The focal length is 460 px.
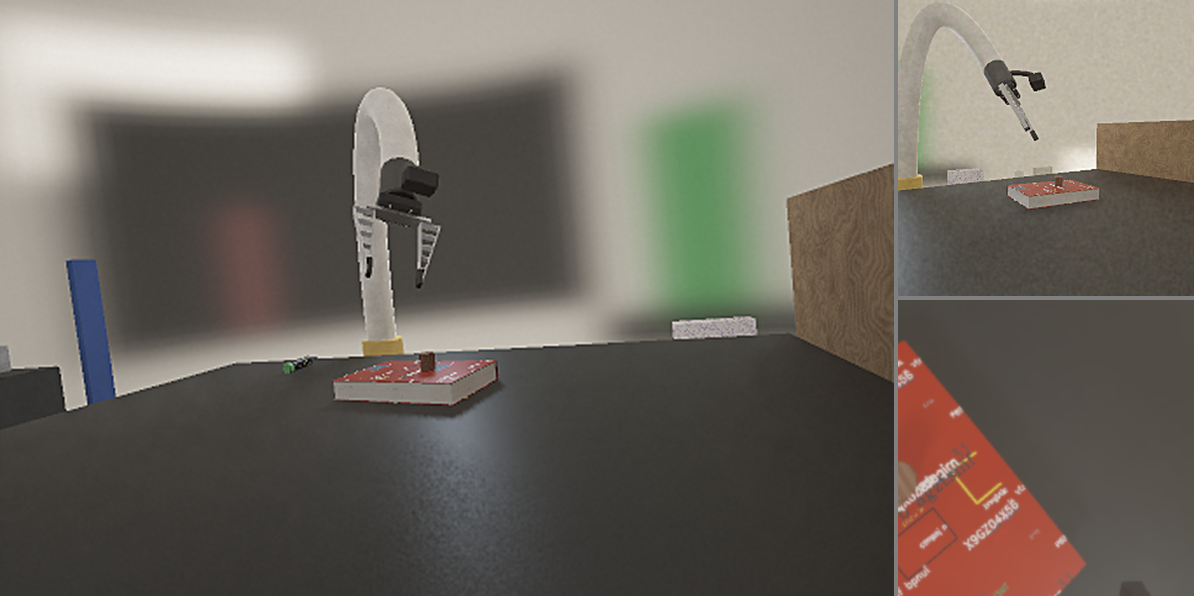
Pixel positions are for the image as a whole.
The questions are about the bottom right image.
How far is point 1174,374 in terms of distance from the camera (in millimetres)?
415

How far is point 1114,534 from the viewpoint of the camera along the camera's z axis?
1.071 feet

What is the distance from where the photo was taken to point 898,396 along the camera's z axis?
10.13 inches

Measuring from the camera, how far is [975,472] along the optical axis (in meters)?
0.264
